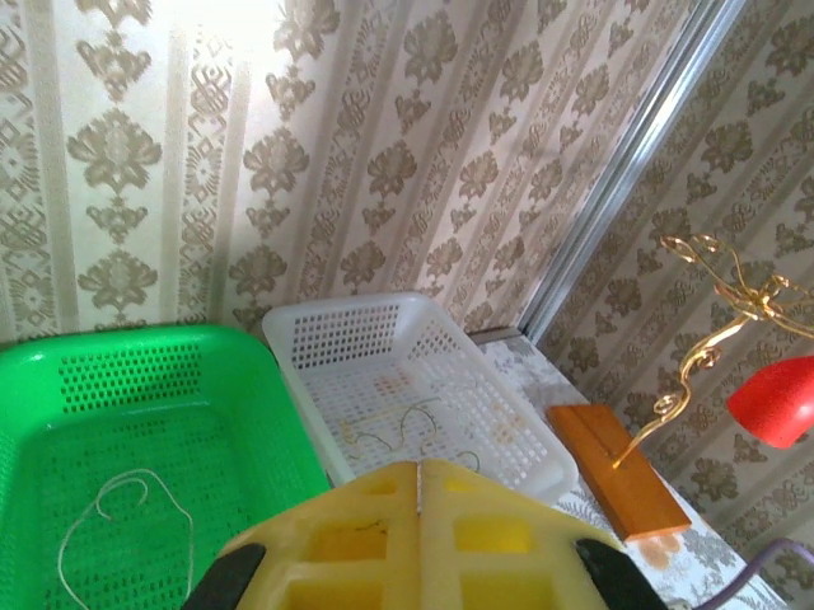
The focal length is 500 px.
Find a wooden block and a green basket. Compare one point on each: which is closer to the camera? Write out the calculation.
Wooden block: pixel (640, 507), depth ≈ 66.0 cm
Green basket: pixel (187, 403), depth ≈ 57.6 cm
Compare the depths: 57.6 < 66.0
Closer: green basket
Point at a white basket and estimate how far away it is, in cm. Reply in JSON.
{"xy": [388, 381], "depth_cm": 71.3}
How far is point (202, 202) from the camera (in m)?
0.482
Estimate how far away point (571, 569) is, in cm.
5.8
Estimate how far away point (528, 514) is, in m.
0.071
